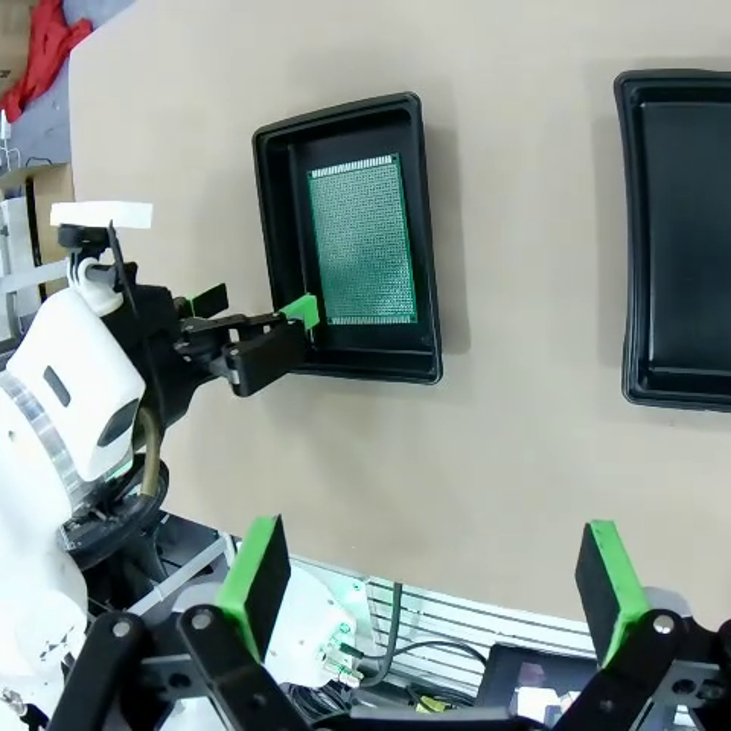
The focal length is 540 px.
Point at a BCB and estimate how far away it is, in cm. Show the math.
Location: (363, 242)
Edge pixels: (352, 161), (372, 324)
Size in the image = √((372 − 352)² + (324 − 161)²) = 164 px
Real size ≈ 12.2 cm
Distance = focal length × real size / size in the image = 540 × 12.2 / 164 = 40.2 cm
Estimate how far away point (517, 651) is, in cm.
61.5
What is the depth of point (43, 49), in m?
1.627
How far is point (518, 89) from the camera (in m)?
0.303
